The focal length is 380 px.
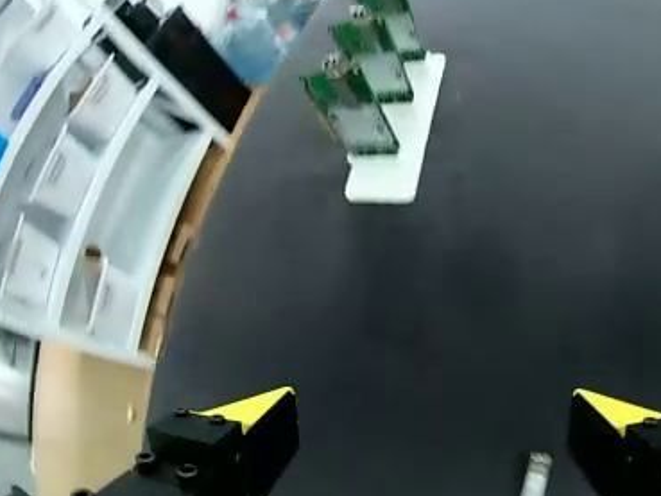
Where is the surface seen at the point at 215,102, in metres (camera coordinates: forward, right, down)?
(1.816, -0.635, -0.738)

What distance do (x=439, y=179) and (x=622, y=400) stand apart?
0.28 m

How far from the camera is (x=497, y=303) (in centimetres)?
29.9

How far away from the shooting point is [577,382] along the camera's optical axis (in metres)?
0.24

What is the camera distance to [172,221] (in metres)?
1.63

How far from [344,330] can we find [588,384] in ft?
0.74

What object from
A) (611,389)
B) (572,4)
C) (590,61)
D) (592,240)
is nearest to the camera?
(611,389)

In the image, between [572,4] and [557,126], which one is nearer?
[557,126]

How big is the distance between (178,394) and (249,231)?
0.744 ft

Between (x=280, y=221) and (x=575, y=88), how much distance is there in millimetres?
387

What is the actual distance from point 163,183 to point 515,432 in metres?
1.84

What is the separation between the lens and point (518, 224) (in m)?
0.32

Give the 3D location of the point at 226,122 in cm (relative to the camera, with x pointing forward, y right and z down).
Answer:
(189.7, -58.3, -65.4)

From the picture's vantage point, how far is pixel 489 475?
245 millimetres

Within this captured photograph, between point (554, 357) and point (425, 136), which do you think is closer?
point (554, 357)

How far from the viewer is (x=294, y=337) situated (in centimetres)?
38.1

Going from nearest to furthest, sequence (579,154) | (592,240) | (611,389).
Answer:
1. (611,389)
2. (592,240)
3. (579,154)

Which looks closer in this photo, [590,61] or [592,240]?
[592,240]

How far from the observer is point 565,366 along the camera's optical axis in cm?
25.0

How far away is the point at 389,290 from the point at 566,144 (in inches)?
9.44

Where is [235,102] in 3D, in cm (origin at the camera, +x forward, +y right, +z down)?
(192.6, -55.5, -77.7)

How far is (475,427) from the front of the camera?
0.877 feet

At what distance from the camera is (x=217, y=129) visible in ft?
5.92
